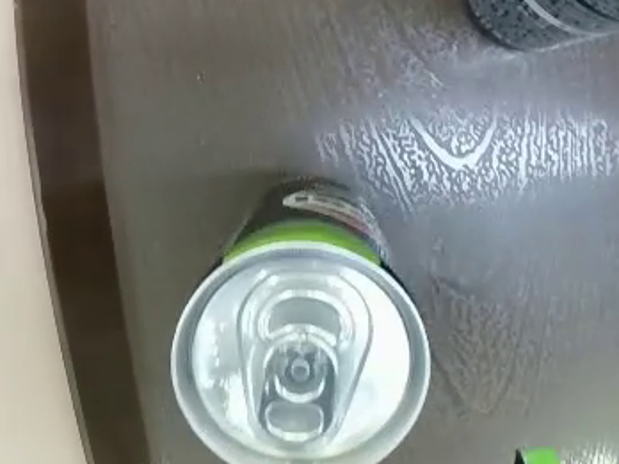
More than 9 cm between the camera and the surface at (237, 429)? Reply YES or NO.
YES.
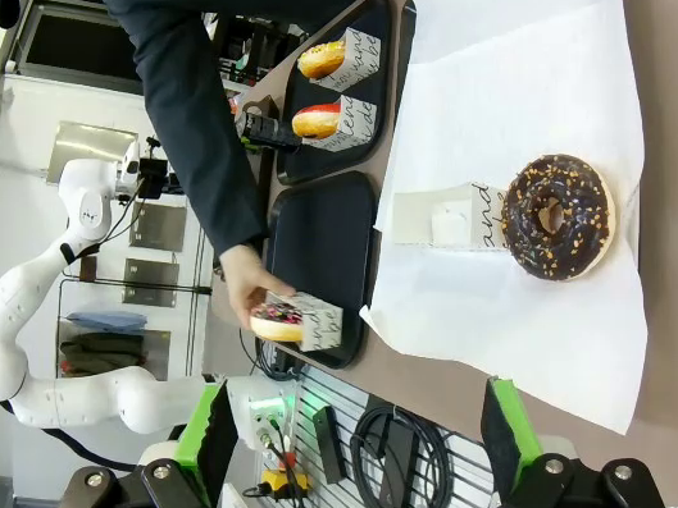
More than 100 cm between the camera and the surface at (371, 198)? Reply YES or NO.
NO.
